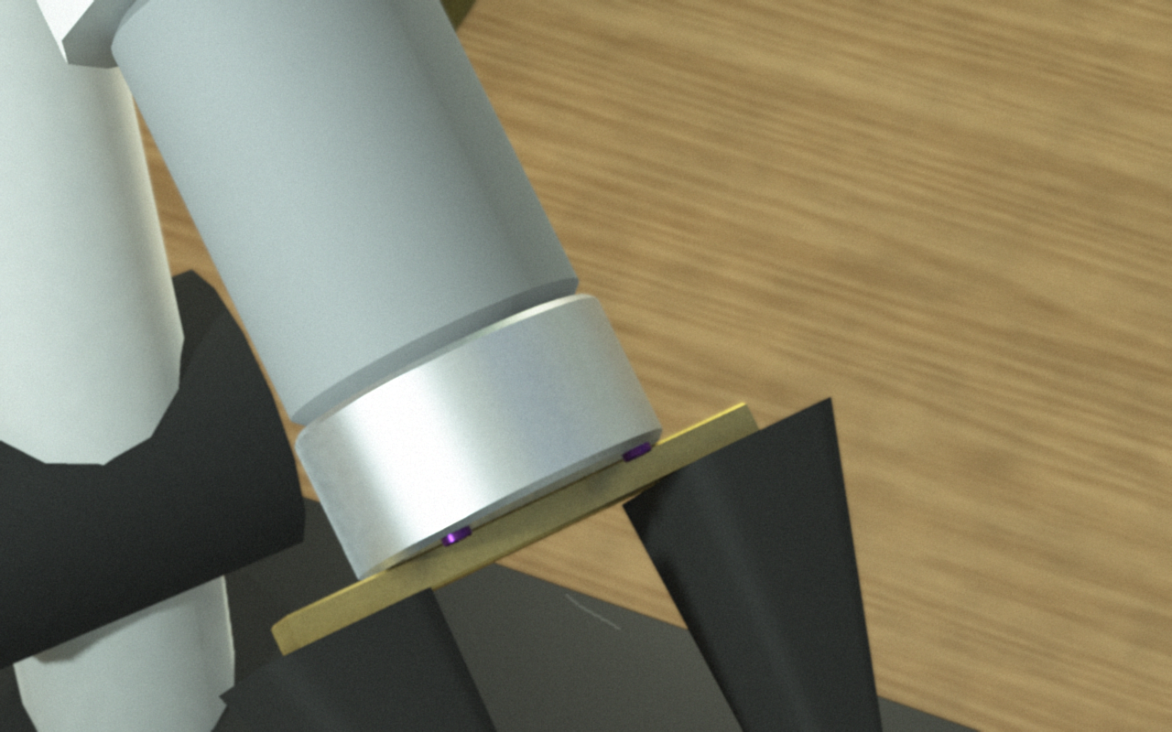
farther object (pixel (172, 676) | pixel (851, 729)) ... pixel (172, 676)
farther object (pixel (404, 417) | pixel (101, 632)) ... pixel (101, 632)
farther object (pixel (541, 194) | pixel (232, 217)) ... pixel (541, 194)
